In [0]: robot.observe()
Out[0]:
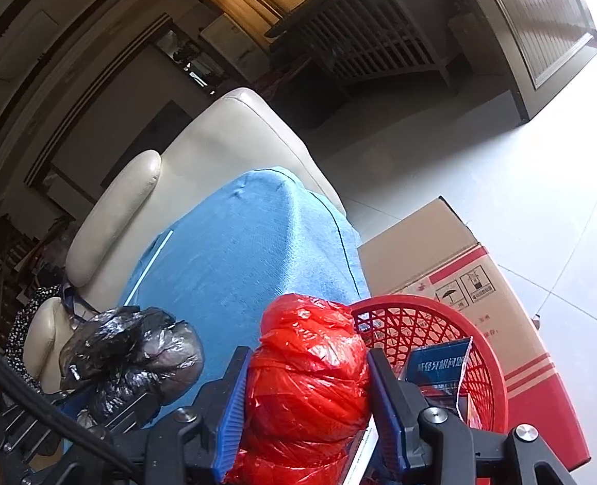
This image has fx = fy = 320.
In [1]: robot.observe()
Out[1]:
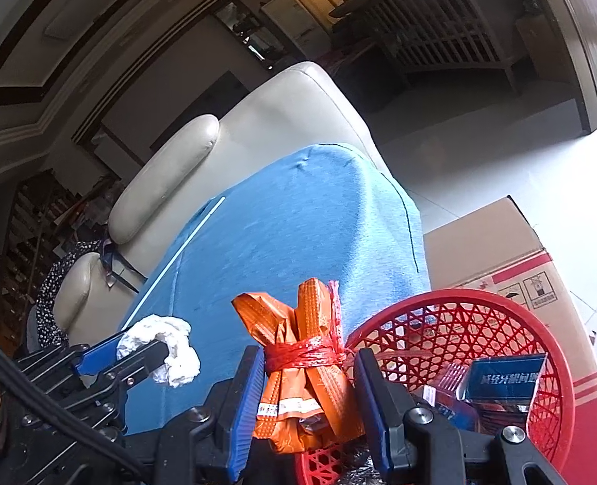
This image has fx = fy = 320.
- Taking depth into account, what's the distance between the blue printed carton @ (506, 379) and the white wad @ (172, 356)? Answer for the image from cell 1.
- 9.5 inches
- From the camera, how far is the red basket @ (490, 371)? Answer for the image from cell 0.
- 6.9 inches
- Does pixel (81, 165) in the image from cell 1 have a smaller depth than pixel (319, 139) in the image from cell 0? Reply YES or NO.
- NO
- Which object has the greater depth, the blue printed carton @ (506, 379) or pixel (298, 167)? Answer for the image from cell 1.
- pixel (298, 167)
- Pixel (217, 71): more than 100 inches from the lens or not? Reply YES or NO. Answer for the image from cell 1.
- YES
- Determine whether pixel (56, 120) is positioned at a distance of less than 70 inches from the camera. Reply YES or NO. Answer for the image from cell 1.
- NO
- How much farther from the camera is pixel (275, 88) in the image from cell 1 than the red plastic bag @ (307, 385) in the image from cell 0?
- 31.1 inches
